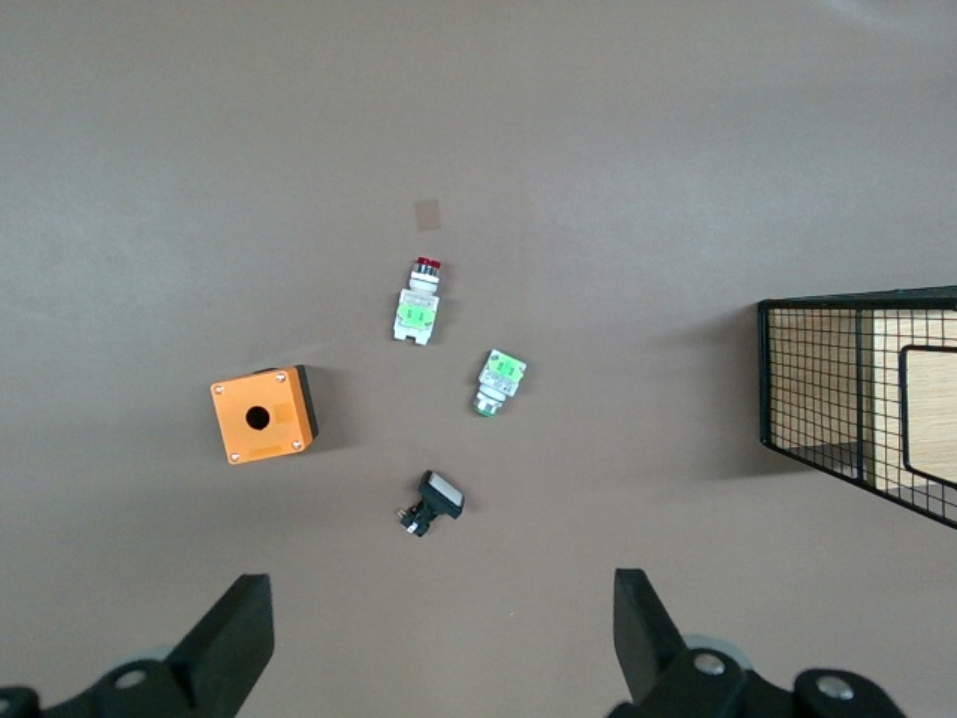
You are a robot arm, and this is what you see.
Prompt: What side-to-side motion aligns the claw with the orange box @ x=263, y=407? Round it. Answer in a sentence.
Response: The horizontal offset in the image from the tool tip to the orange box @ x=263, y=407 is 8 in left.

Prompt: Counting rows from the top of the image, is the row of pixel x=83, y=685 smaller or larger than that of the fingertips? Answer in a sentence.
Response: The row number is larger for pixel x=83, y=685.

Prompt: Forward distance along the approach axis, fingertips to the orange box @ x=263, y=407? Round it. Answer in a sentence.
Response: In the gripper's forward direction, the gap from the tips to the orange box @ x=263, y=407 measures 14 in.

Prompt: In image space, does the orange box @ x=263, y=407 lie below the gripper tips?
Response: No.

